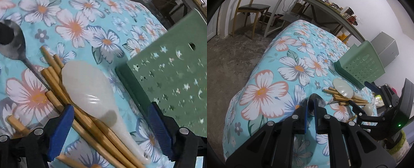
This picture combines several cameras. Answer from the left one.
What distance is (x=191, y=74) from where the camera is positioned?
5.30 inches

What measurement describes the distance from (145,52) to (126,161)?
14.0 cm

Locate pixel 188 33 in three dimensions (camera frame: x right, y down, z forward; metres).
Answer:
(0.096, -0.056, 0.120)

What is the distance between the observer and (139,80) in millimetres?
186

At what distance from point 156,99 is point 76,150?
0.418ft

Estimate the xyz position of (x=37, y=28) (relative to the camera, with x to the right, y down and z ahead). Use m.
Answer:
(-0.084, -0.067, 0.141)

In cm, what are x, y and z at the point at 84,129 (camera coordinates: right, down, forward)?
(-2.0, 4.6, 12.7)

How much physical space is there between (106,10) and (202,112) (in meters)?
0.258

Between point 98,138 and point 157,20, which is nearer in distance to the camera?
point 98,138

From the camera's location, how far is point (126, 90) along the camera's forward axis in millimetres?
189

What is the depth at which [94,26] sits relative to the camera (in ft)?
0.671

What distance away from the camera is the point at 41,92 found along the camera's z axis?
0.120 metres

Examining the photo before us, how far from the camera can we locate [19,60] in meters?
0.116

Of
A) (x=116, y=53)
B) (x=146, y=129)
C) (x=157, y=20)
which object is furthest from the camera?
(x=157, y=20)

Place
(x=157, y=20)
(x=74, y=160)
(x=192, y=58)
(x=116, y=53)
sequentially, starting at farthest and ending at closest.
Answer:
(x=157, y=20), (x=116, y=53), (x=192, y=58), (x=74, y=160)

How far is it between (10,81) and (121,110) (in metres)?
0.133

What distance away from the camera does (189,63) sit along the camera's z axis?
0.132 m

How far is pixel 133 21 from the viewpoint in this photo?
1.021 feet

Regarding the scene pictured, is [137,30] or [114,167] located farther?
[137,30]

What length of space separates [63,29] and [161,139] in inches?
6.71

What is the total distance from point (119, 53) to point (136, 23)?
155mm

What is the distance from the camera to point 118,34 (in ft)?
0.784

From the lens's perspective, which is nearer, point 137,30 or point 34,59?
point 34,59
